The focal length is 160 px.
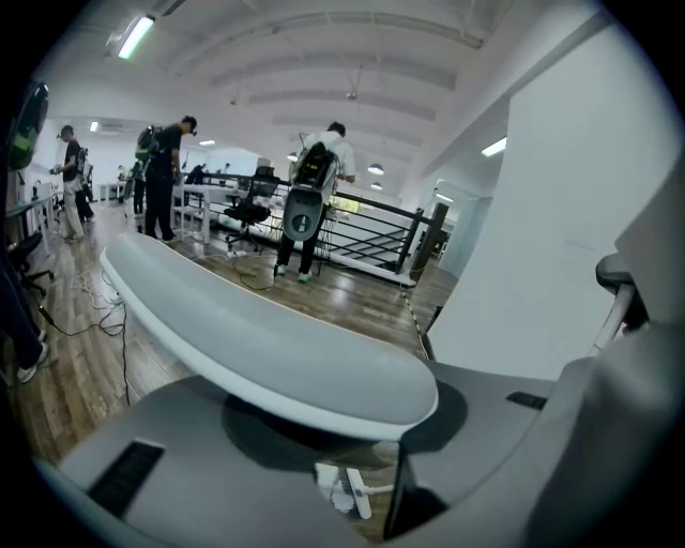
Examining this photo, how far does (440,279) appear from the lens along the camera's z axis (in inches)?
123.92

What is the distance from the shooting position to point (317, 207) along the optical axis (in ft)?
4.323

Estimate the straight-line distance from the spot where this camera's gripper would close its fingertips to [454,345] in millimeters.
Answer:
1051

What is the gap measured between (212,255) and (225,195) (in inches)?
33.13

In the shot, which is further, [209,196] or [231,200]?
[231,200]

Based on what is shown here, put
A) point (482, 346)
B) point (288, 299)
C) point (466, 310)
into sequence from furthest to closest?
1. point (288, 299)
2. point (466, 310)
3. point (482, 346)

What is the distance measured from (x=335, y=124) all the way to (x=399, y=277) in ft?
6.639

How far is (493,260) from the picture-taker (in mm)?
714

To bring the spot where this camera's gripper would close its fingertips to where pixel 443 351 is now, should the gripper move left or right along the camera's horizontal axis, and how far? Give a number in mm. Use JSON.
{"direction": "right", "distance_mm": 642}

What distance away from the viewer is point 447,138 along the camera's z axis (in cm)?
174.0

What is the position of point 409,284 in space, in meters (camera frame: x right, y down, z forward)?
(0.924, 0.185, 2.204)

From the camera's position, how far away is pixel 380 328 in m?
1.288

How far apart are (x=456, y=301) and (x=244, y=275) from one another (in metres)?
1.821

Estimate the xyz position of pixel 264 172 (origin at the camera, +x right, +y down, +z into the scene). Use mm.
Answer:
(-1150, -1428, 1996)

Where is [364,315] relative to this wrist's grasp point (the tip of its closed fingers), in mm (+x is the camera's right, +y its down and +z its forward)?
(170, 339, 1292)

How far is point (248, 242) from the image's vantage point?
86.97 inches

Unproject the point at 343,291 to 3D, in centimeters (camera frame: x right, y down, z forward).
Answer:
(-1.4, 21.5, 168.4)

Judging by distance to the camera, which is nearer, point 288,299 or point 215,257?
point 288,299

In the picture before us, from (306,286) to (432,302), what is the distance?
1.647m

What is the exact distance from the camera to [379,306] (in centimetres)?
160.0

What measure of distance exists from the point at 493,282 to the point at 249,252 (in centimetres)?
241.9

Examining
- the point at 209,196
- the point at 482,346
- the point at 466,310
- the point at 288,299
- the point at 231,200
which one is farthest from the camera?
the point at 231,200

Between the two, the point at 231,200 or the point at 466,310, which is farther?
the point at 231,200

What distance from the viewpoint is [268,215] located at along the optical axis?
208.3cm

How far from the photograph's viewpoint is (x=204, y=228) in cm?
171.5

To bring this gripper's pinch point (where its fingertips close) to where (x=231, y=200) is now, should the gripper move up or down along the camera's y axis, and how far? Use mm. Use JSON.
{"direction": "up", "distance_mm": 1039}

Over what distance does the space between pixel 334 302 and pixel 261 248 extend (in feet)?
4.563
